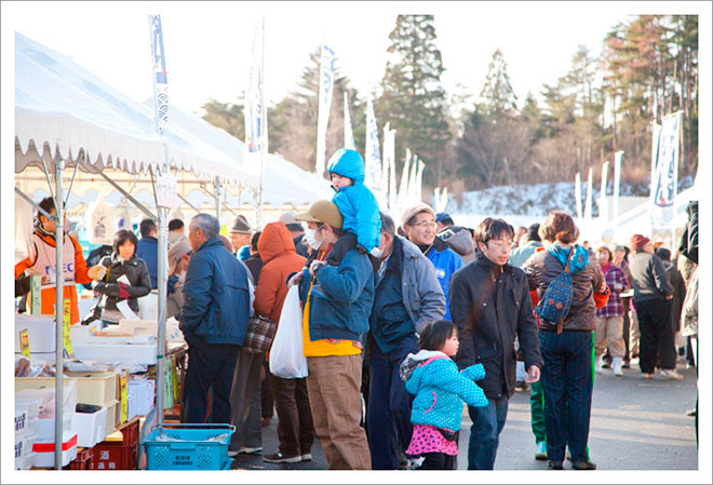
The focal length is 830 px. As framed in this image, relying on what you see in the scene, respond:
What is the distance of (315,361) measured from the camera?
497 cm

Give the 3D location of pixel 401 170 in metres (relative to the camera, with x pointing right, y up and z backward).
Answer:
(4.14, 6.69, -76.81)

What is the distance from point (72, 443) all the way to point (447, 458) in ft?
7.18

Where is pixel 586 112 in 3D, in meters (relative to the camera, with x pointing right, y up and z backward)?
(21.26, 12.00, -76.94)

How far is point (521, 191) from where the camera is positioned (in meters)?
78.8

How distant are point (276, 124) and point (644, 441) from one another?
244 ft

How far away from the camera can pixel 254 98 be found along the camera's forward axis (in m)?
9.08

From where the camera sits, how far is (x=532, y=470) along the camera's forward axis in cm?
610

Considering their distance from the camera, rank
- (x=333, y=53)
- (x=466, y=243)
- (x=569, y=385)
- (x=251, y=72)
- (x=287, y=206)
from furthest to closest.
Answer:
(x=287, y=206)
(x=333, y=53)
(x=251, y=72)
(x=466, y=243)
(x=569, y=385)

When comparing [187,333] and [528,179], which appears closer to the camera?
[187,333]

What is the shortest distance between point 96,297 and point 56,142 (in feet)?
16.3

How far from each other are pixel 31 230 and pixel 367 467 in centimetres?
277

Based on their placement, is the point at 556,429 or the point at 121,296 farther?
the point at 121,296

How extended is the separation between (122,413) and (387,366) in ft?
6.02

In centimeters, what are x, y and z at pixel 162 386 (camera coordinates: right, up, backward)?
(-145, -108, -623)

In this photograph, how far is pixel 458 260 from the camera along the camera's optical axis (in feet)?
21.4

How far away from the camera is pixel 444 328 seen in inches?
184

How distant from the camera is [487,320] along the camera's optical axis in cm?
508

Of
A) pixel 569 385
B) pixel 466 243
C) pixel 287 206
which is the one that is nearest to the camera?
pixel 569 385

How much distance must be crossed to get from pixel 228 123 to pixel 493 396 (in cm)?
7076

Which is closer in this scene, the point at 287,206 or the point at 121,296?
the point at 121,296

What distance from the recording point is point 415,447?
15.1 ft

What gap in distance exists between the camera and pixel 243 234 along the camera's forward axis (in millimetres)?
9023
